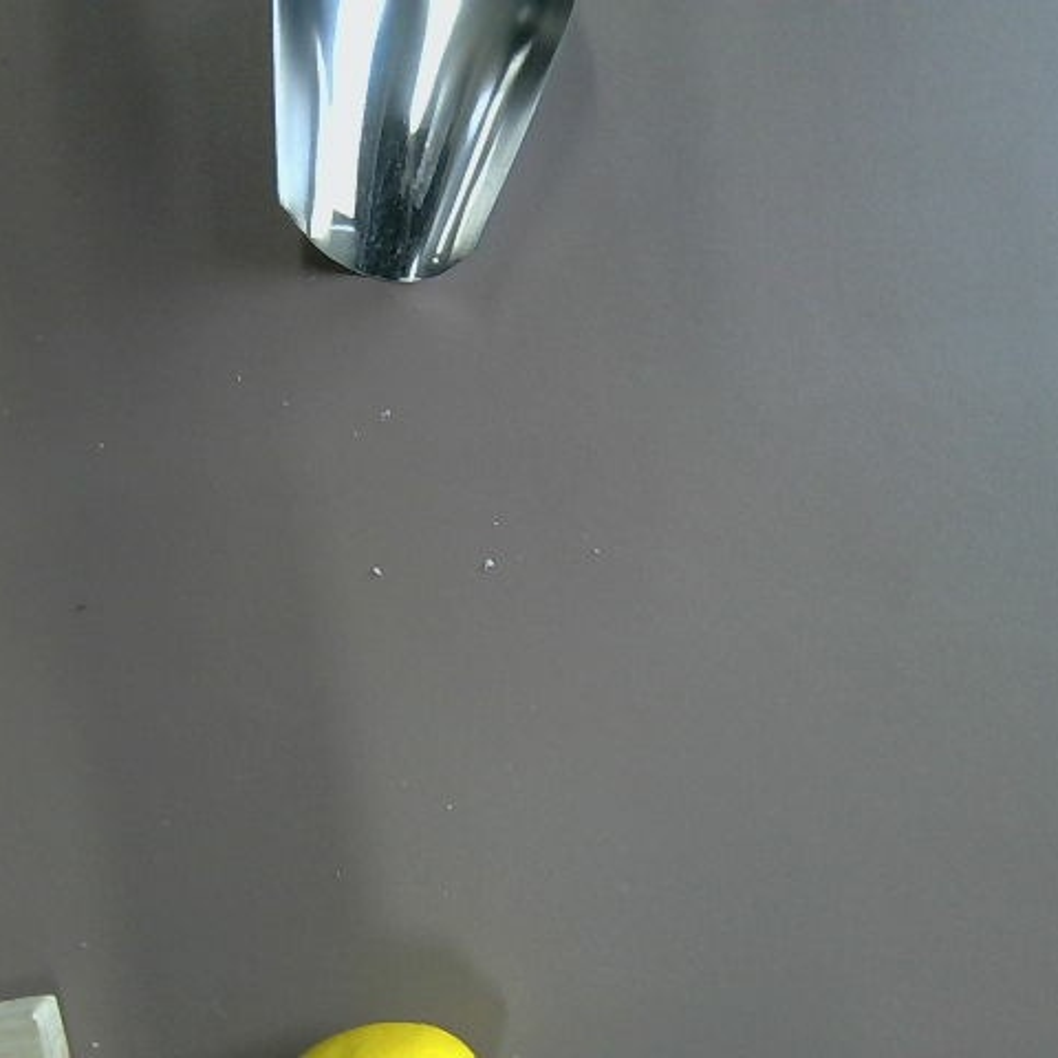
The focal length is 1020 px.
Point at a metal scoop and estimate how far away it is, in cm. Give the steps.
Location: (402, 98)
Edges: (276, 141), (519, 141)
Span in the image = 519 - 276 = 243 px
Actual span ~ 7.8 cm
Depth = focal length * actual span / span in the image = 1020 * 7.8 / 243 = 32.7 cm
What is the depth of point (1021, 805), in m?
0.36
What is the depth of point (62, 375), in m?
0.36
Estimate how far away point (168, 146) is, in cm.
35.9
